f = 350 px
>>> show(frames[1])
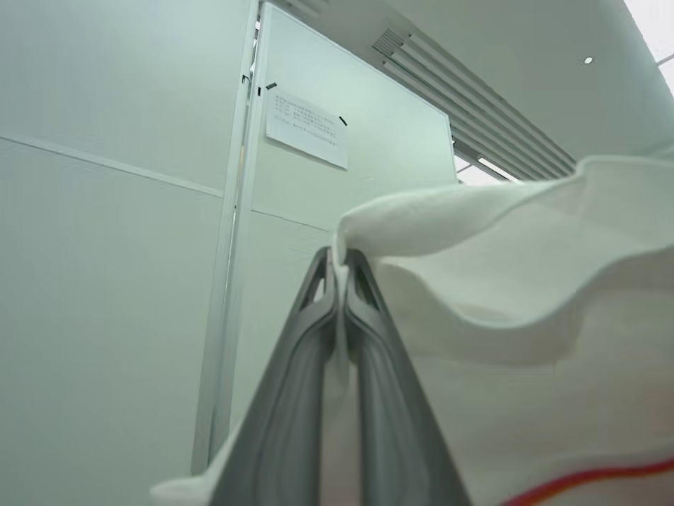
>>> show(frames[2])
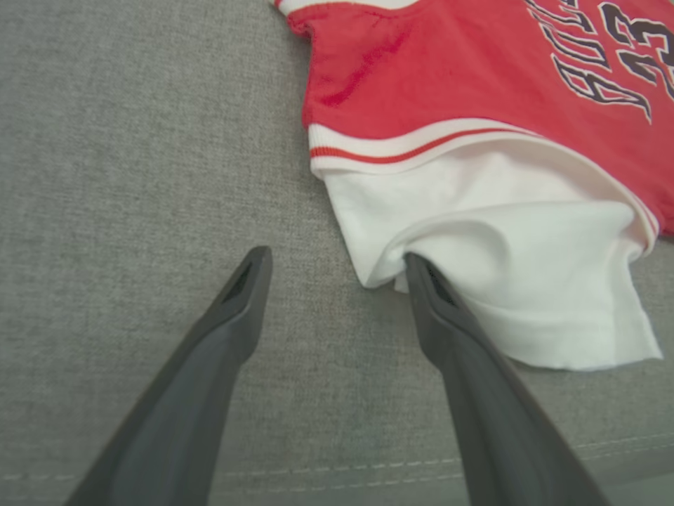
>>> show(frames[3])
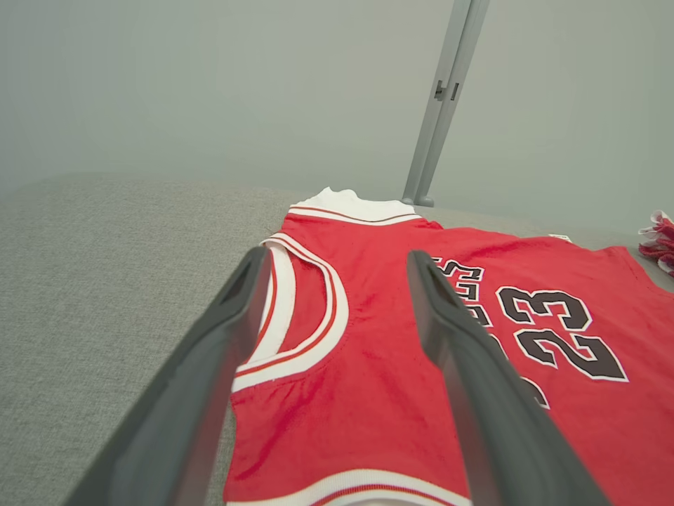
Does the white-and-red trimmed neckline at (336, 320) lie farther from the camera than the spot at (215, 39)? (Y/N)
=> N
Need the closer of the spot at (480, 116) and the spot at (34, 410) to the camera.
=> The closer one is the spot at (34, 410).
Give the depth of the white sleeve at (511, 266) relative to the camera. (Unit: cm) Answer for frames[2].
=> The camera is 9.4 cm from the white sleeve at (511, 266).
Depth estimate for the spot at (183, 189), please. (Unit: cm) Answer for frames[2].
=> Maybe 10.2 cm.
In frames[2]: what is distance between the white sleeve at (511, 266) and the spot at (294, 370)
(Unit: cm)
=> About 6.8 cm.
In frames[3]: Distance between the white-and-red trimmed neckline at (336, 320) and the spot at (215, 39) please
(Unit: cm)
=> I get 59.6 cm.
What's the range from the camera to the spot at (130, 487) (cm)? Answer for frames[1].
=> Roughly 55.3 cm.
